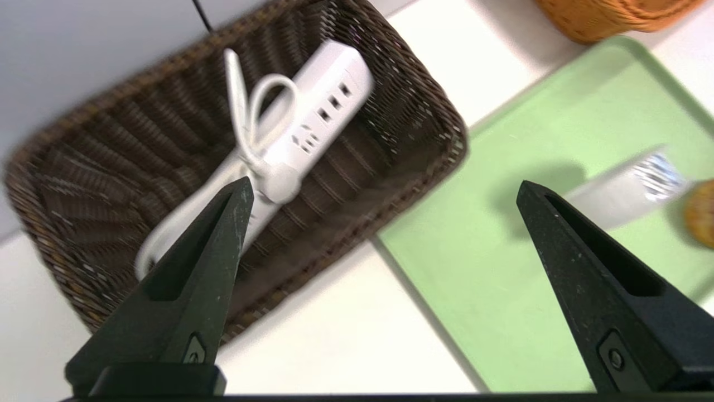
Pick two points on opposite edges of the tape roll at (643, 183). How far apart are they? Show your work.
True size ≈ 4.3 cm
Edges: (615, 167), (640, 216)
Size in the image = √((640 − 615)² + (216 − 167)²) = 55 px
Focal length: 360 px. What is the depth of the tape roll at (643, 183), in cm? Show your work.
Distance = focal length × true size / size in the image = 360 × 4.3 / 55 = 28.1 cm
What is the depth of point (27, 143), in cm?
24.7
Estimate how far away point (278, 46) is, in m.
0.318
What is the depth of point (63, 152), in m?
0.263
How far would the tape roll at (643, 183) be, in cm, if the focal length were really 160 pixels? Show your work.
Distance = focal length × true size / size in the image = 160 × 4.3 / 55 = 12.5 cm
